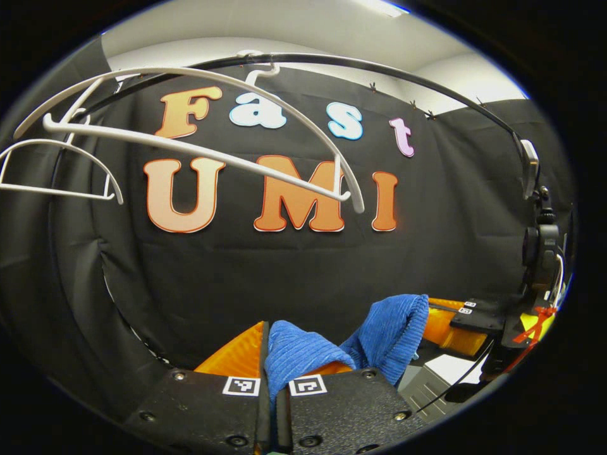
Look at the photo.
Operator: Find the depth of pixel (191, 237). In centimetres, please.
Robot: 63.4 cm.
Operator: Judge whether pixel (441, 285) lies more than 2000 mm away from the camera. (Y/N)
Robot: N.
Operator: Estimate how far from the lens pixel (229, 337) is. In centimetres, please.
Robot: 70.5 cm.
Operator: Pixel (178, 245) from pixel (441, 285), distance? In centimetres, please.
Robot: 134.6 cm.
